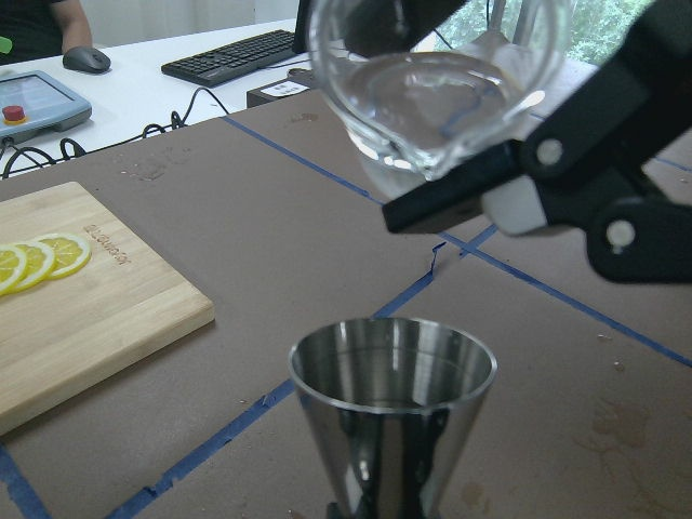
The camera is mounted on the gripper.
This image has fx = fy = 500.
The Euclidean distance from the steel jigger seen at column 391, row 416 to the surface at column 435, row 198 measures 0.051 meters.
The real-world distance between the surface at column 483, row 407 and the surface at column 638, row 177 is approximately 0.278 meters.
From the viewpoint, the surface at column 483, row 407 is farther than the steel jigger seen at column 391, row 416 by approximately 0.238 meters.
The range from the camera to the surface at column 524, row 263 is 0.484 meters.
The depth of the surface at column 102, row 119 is 0.887 meters.
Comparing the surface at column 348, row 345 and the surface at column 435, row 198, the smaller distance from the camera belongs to the surface at column 435, row 198.
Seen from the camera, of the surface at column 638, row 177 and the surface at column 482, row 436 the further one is the surface at column 482, row 436.
